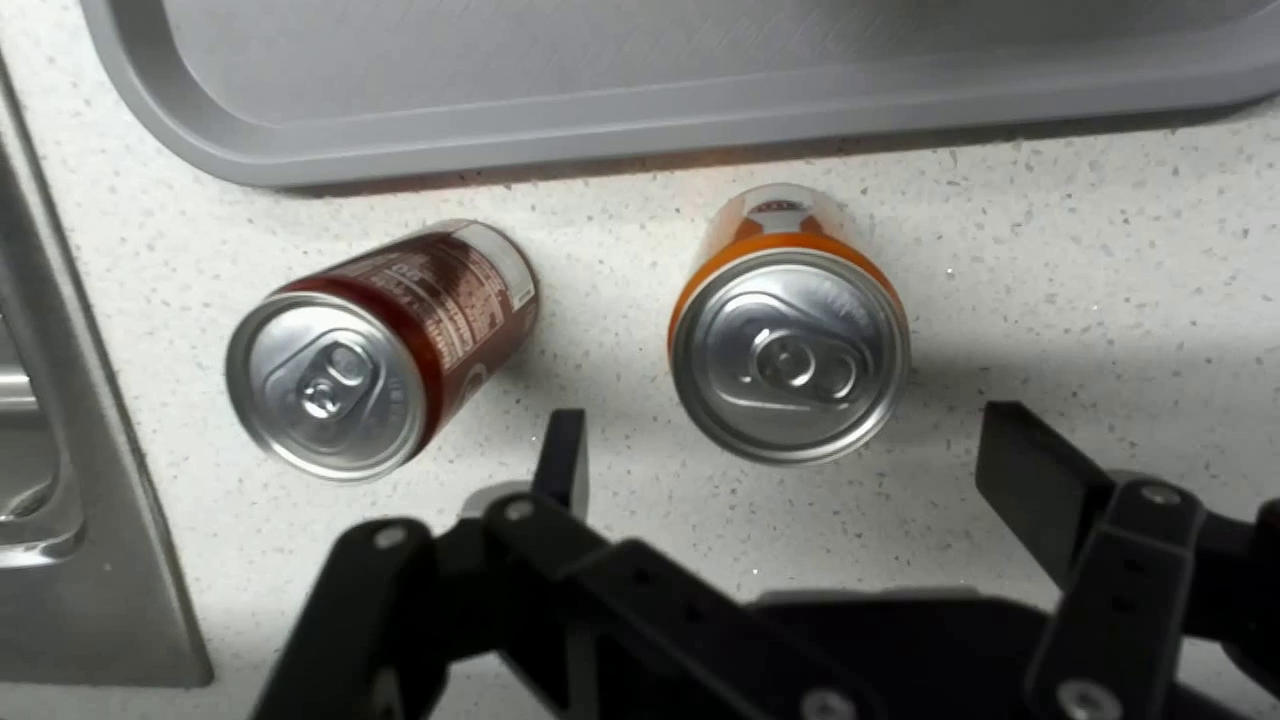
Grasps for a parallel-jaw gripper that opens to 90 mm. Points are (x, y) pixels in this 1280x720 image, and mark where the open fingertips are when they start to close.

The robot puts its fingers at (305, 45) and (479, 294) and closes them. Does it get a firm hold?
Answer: No

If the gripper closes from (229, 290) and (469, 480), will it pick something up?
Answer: Yes

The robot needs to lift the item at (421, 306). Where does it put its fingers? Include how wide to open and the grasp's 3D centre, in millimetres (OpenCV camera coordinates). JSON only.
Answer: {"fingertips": [[296, 243], [462, 453]], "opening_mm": 76, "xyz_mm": [-77, 0, 214]}

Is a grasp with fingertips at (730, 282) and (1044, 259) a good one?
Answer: No

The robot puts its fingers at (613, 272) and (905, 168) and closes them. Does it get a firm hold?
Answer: No

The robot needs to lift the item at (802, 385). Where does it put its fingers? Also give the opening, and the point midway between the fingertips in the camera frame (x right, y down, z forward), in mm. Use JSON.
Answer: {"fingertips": [[642, 336], [934, 305]], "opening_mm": 76, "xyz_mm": [36, -8, 192]}

